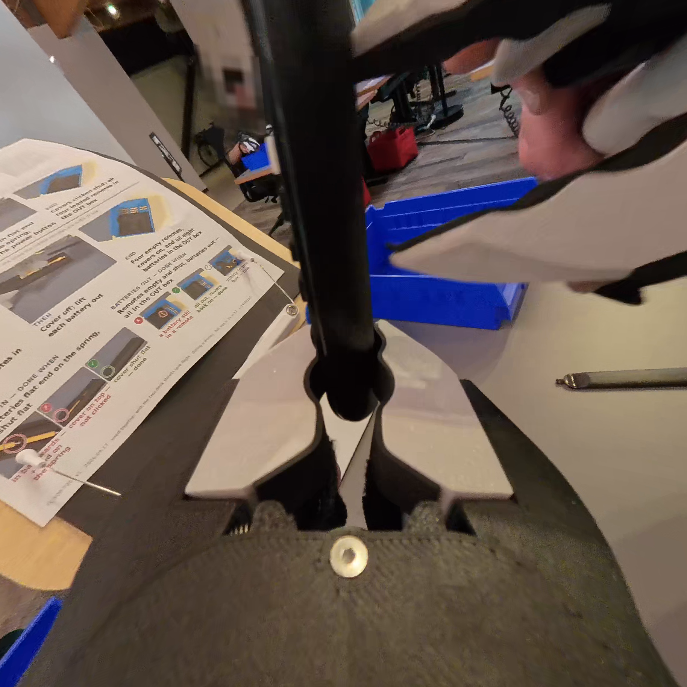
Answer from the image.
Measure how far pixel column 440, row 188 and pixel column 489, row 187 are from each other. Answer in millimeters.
around 2273 millimetres

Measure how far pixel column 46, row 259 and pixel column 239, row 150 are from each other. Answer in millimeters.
around 2720 millimetres

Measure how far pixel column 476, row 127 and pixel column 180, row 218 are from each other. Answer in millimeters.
around 3565 millimetres

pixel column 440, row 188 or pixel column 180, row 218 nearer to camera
pixel column 180, row 218

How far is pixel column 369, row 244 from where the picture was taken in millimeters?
around 601 millimetres

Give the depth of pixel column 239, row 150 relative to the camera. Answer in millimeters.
around 2488 millimetres

